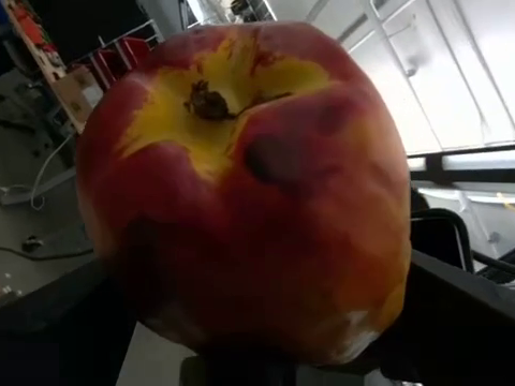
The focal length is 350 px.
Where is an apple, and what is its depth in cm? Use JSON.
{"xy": [241, 161], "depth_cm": 6.1}
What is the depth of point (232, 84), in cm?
7.0
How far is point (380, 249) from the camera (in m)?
0.064
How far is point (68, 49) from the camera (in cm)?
400.9
